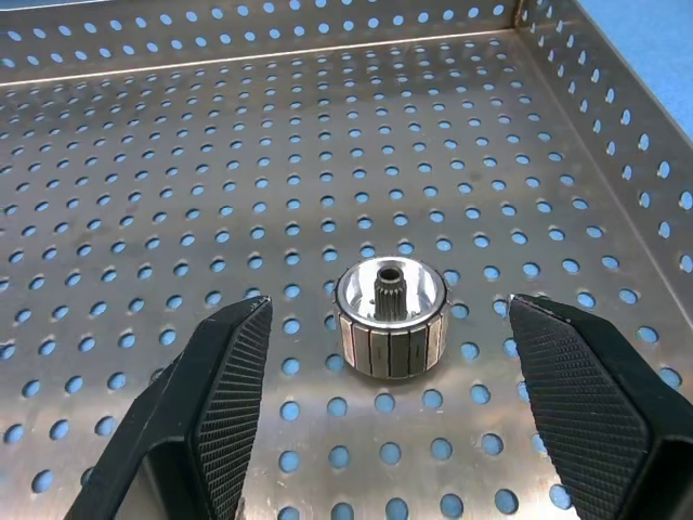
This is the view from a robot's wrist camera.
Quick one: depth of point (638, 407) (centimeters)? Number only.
6.1
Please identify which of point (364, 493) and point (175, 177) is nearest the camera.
point (364, 493)
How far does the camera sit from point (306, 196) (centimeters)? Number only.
20.7
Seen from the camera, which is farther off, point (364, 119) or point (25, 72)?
point (25, 72)
